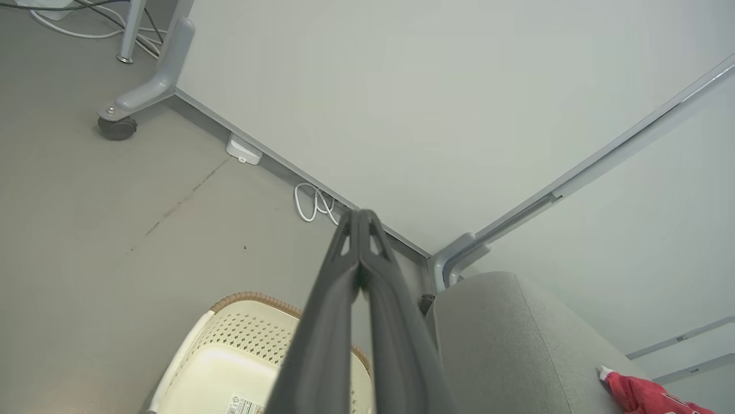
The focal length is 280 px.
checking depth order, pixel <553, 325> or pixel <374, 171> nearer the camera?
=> pixel <553, 325>
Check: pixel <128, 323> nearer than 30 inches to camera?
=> yes
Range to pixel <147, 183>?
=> 22.4 inches
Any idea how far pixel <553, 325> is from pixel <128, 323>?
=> 29.5 inches
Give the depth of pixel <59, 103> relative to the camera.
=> 21.5 inches
